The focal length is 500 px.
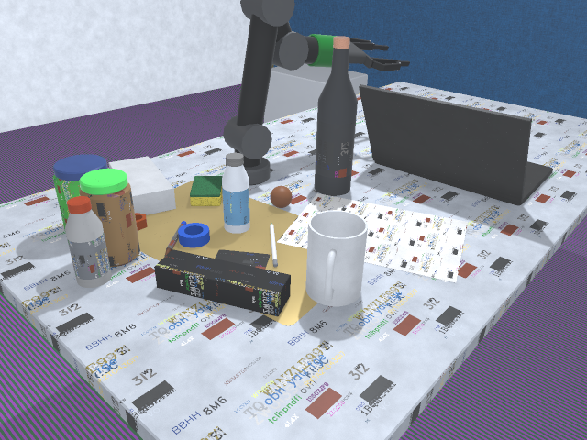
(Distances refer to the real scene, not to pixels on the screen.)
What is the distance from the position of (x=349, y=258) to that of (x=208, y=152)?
0.651 meters

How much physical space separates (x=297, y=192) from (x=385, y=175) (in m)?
0.220

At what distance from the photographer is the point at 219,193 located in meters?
0.956

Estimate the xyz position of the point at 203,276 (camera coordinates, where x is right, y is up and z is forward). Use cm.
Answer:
(-12.6, -7.9, 69.6)

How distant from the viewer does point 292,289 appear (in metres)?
0.739

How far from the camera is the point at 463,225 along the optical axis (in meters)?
0.921

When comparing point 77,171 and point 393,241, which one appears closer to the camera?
point 77,171

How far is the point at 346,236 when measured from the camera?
736 mm

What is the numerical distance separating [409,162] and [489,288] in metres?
0.420

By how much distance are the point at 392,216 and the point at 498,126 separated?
24.4 cm

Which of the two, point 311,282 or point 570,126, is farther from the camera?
point 570,126

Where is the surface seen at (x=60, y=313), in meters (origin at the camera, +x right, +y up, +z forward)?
(-0.317, -0.128, 0.679)

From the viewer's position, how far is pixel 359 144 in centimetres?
128.9

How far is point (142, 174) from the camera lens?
38.69 inches

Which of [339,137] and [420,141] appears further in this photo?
[420,141]

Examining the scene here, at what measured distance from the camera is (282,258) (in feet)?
2.663

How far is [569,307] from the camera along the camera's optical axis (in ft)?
5.807
